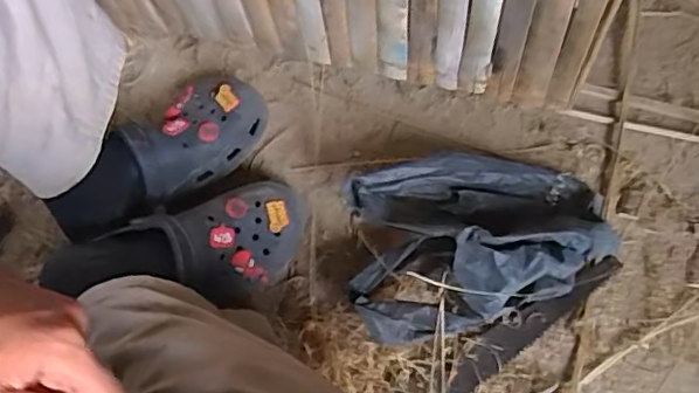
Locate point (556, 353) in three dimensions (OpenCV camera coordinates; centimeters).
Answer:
(19.9, 15.0, 62.9)

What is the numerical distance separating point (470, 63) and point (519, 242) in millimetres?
188

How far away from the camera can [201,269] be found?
63.9 centimetres

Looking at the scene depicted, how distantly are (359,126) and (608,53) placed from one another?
0.29 metres

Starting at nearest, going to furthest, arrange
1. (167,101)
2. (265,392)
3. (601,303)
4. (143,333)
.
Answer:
(265,392) → (143,333) → (601,303) → (167,101)

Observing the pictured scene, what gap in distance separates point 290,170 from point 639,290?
378 millimetres

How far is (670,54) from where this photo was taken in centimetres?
75.0

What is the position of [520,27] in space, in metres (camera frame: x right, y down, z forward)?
(0.150, -0.148, 0.577)

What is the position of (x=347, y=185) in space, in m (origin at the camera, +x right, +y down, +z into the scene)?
(-0.002, -0.011, 0.627)

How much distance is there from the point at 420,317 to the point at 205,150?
0.28m

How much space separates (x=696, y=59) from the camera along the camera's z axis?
2.451ft

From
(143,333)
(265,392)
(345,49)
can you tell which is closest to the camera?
(265,392)

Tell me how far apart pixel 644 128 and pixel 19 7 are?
0.63 meters

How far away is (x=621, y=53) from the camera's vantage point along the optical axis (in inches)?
29.50

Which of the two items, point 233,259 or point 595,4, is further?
point 233,259

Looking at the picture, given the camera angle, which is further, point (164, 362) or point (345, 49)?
point (345, 49)

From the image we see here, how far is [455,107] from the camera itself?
73.0 cm

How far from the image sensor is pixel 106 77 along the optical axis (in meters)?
0.64

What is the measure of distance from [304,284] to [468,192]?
196 mm

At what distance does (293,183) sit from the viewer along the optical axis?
718 millimetres

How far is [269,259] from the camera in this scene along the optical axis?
664mm

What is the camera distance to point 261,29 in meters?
0.71
